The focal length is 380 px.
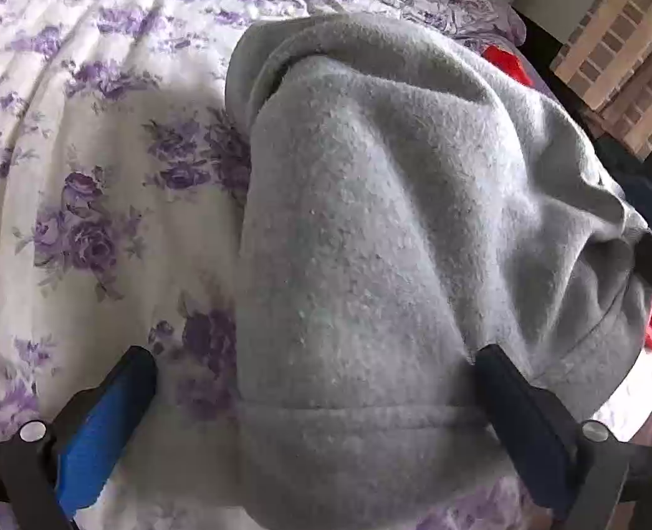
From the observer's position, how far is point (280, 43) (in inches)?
5.38

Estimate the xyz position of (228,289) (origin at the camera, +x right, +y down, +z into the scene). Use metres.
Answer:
(-0.034, 0.009, 0.130)

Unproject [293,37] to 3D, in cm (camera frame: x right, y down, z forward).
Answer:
(-1.2, -8.8, 13.0)

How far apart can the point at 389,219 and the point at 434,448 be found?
6.1 cm

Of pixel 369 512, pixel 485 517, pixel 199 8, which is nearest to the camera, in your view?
pixel 369 512

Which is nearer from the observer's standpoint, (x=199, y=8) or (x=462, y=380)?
(x=462, y=380)

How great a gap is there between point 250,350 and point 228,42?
24.6 cm

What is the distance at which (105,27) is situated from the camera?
200mm

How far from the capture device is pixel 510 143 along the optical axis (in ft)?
0.42

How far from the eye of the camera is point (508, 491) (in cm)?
12.8

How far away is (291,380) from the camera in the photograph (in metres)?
0.08

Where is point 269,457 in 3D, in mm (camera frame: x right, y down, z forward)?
(-13, 46, 82)

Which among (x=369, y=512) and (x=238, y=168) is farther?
(x=238, y=168)

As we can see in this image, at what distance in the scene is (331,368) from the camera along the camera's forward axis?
82 mm

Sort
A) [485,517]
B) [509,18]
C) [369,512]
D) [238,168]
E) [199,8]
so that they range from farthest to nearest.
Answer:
[509,18], [199,8], [238,168], [485,517], [369,512]

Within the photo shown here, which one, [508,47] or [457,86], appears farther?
[508,47]

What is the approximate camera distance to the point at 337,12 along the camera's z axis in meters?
0.44

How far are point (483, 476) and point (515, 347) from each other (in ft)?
0.15

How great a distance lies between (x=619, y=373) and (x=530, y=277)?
0.07 meters

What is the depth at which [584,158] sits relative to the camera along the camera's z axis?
176 mm

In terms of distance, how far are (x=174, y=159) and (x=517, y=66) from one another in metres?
0.50

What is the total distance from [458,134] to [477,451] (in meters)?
0.10

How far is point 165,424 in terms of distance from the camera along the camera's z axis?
94 millimetres
